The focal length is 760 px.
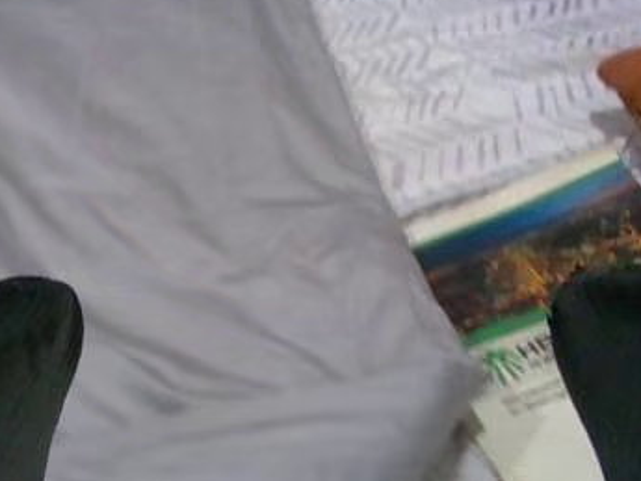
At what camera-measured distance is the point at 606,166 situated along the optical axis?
54.8cm

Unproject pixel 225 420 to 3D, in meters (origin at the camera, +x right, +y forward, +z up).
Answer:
(-0.046, 0.359, -0.087)

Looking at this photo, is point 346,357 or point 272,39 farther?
point 272,39

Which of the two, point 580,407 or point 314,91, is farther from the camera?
point 314,91

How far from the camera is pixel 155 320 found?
45.1 cm

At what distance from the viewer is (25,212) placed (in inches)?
20.94

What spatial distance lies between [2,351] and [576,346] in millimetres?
70

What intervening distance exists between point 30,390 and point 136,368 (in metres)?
0.35

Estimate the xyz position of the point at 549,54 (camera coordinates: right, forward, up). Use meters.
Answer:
(0.199, 0.668, 0.162)

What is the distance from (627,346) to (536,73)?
602mm

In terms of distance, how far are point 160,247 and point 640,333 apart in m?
0.44

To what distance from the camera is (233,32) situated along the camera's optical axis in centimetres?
68.9

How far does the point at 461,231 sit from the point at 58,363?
444 millimetres

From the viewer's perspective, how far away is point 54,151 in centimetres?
58.0

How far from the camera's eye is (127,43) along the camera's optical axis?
0.69m

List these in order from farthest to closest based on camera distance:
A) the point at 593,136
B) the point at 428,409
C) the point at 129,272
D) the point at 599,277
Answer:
the point at 593,136, the point at 129,272, the point at 428,409, the point at 599,277

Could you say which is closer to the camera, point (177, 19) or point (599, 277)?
point (599, 277)

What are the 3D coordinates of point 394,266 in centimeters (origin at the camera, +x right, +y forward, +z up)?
(4.5, 46.0, -1.6)

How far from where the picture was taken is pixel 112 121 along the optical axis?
604 mm

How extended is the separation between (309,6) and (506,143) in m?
0.26

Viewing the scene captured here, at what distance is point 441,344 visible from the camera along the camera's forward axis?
1.316 ft

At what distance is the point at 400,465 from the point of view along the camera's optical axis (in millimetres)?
345

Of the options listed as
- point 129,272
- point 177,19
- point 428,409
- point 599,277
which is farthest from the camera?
point 177,19
